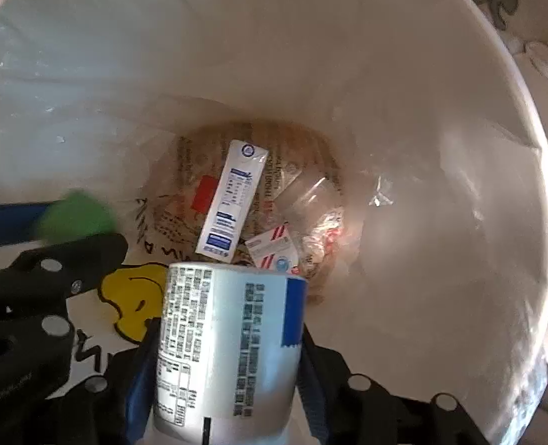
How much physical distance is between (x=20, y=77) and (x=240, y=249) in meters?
0.247

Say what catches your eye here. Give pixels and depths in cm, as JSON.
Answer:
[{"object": "white printed cup", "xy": [224, 354], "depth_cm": 7.3}]

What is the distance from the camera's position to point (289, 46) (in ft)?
0.471

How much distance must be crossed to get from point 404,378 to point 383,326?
0.114 ft

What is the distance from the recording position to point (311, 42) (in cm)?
12.9

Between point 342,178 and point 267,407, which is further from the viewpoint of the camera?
point 342,178

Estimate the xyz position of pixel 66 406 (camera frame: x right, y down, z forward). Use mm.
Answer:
(-48, 43, 50)

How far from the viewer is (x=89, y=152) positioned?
175mm

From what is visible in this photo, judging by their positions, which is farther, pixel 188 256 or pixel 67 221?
pixel 188 256

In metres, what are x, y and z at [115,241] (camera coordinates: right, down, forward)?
(-0.064, 0.007, 0.113)

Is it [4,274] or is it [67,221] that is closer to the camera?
[4,274]

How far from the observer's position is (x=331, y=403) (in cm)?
7.0

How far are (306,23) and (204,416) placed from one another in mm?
150

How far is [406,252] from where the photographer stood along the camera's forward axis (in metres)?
0.132

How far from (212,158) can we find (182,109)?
0.095 metres

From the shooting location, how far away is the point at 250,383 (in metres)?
0.072

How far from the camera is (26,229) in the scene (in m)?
0.099

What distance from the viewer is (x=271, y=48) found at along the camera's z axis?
15.1 cm
